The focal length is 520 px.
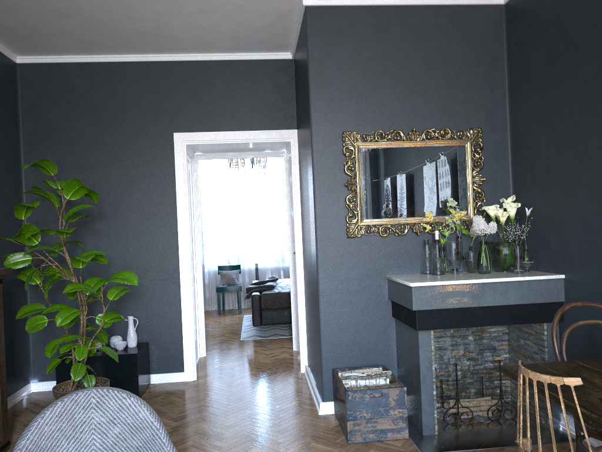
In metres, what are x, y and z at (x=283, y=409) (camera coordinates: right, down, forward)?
(-0.13, 1.31, 3.88)

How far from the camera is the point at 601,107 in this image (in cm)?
288

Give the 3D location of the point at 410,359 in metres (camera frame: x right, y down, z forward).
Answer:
(0.73, 0.84, 3.49)

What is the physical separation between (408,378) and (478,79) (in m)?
2.24

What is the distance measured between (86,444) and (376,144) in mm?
2765

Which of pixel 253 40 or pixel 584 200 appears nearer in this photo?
pixel 584 200

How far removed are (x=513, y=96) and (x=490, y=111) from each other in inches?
7.5

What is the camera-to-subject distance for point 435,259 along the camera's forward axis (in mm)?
3649

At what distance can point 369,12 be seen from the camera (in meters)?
3.81

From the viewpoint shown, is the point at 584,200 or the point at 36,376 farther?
the point at 36,376

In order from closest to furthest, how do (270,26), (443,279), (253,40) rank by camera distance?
(443,279) → (270,26) → (253,40)

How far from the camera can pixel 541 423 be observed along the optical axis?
339cm

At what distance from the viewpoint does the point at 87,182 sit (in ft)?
15.5

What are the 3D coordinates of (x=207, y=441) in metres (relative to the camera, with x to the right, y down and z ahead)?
(-0.60, 1.33, 3.34)

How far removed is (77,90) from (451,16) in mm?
3271

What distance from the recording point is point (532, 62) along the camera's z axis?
3.55 m

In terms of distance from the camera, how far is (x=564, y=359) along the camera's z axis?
7.80ft

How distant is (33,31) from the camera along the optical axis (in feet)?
13.6

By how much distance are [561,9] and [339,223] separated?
195 cm

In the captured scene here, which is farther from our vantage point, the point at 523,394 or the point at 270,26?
the point at 270,26

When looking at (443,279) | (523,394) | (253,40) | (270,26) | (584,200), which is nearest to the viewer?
(584,200)

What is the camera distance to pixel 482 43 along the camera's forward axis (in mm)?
3886

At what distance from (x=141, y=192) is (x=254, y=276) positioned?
4825 mm
